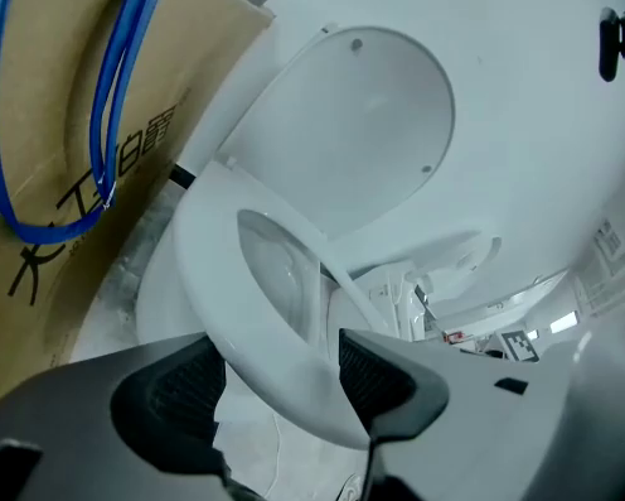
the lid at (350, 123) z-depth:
29.1 centimetres.
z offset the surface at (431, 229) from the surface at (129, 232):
46.3 centimetres.
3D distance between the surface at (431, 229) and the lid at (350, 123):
80.1 centimetres.
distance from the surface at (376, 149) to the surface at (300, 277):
31.0 centimetres.
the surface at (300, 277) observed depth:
43.4 centimetres.
